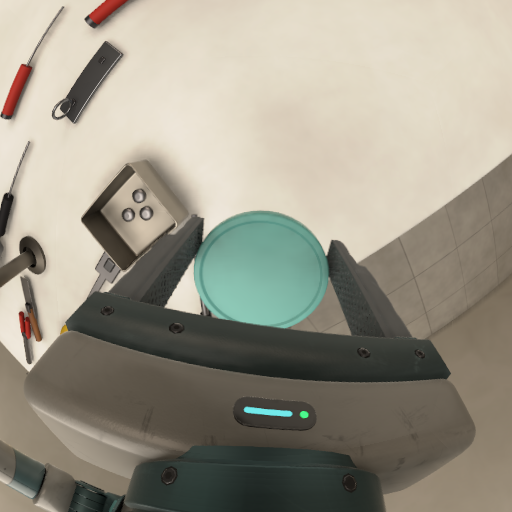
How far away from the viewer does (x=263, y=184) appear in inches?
14.78

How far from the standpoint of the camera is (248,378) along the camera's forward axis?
0.058 meters

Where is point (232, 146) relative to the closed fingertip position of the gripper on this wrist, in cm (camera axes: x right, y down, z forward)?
(-4.3, -15.0, 14.5)

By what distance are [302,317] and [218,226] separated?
10.1 cm

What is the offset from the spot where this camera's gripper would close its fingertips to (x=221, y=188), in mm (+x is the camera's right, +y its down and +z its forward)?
(-61, -92, 173)

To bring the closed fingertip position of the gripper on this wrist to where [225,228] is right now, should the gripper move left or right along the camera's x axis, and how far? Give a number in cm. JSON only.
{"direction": "left", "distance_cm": 3.0}

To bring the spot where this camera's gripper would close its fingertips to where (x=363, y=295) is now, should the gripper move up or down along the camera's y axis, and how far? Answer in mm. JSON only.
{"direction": "down", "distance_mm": 33}

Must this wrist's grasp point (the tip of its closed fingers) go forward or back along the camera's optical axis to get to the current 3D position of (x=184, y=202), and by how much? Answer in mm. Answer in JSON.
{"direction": "forward", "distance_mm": 184}

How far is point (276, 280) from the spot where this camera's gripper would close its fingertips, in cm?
3.5

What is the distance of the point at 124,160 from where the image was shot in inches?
14.30

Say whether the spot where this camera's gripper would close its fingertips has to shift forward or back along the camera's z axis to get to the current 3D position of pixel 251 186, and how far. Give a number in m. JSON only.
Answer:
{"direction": "forward", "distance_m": 0.170}

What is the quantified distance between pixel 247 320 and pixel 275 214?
0.308 feet

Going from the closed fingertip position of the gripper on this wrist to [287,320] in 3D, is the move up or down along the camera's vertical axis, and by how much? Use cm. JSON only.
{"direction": "down", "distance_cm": 6.6}

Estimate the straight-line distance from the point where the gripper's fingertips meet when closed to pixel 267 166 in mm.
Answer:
198

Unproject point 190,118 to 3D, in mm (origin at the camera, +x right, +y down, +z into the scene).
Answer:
(-98, -206, 335)

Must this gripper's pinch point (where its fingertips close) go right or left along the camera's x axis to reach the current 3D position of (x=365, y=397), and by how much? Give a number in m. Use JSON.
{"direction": "right", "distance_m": 0.020}

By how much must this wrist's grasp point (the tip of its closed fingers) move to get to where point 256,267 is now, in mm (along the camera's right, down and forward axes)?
(-8, 20, -19)

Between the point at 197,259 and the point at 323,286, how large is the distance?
3.86 inches

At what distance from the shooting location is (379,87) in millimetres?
298

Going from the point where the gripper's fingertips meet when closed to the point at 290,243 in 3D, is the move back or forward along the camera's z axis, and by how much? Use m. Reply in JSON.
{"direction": "back", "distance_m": 0.028}
